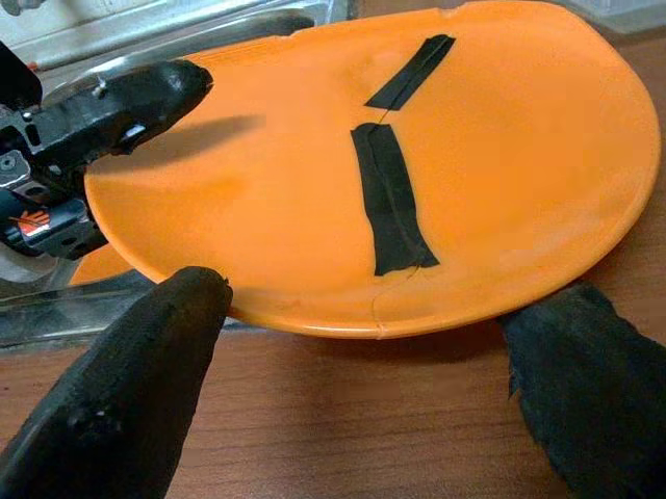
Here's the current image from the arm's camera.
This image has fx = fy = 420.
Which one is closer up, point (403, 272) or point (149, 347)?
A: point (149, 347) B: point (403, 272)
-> A
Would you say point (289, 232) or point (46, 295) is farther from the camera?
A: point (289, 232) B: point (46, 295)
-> B
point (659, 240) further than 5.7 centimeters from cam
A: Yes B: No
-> A
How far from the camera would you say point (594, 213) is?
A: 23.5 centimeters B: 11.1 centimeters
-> B
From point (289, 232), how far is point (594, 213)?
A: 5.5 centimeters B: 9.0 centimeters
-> B
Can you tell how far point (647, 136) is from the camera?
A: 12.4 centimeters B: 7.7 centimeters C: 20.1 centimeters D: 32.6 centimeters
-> A
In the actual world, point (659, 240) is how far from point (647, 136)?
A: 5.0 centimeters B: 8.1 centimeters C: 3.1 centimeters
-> C
